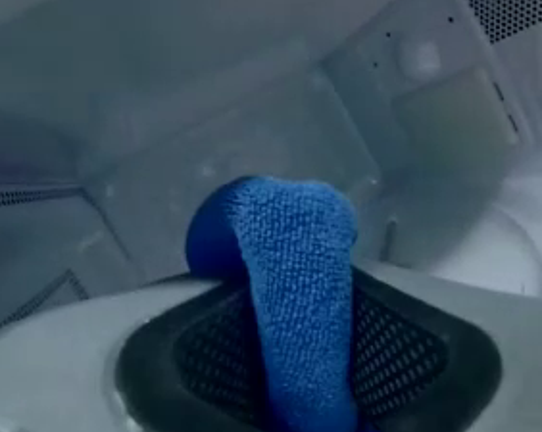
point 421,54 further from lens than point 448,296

Yes

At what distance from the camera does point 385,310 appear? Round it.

About 0.08m

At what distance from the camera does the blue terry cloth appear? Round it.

About 0.08m

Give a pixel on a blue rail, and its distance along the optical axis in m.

Not in frame

